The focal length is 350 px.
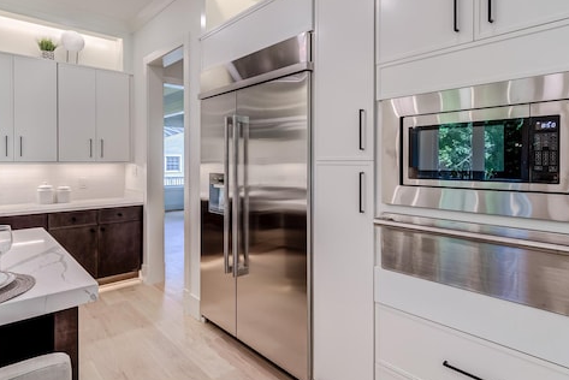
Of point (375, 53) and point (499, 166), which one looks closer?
point (499, 166)

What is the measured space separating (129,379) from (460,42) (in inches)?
101

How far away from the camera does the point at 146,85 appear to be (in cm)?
383

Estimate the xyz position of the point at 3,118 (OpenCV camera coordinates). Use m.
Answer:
(-2.72, -0.69, 3.20)

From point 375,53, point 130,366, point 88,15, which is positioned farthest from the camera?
point 88,15

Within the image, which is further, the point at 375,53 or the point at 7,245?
the point at 375,53

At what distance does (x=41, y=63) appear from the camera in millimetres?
3391

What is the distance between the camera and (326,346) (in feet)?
6.71

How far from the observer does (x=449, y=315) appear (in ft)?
5.07

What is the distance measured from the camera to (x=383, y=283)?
1.76 m

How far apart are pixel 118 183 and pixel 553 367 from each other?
169 inches

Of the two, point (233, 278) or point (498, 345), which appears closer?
point (498, 345)

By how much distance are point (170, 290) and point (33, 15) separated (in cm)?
325

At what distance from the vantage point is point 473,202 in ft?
4.79

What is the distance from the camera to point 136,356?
2465mm

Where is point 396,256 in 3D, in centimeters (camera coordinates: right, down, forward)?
(51, 31, 170)

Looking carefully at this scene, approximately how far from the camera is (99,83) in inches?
150

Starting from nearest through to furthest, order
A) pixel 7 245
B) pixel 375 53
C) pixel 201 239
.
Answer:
1. pixel 7 245
2. pixel 375 53
3. pixel 201 239

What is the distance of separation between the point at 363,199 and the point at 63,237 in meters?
3.10

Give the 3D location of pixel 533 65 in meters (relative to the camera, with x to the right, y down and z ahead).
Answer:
(0.86, -0.44, 1.28)

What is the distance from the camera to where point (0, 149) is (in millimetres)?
3218

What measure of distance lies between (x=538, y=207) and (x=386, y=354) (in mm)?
943

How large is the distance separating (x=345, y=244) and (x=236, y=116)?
3.89ft
